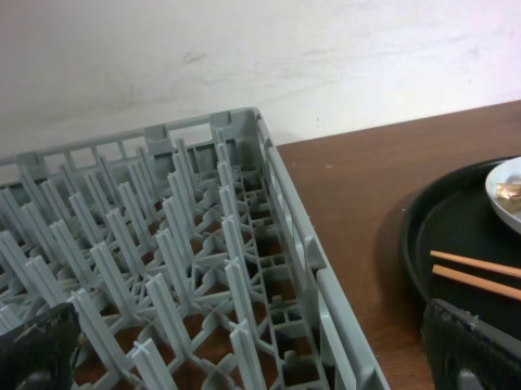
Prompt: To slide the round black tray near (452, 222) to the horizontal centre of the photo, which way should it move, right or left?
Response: left

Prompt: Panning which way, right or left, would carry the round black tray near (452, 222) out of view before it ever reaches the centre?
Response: left

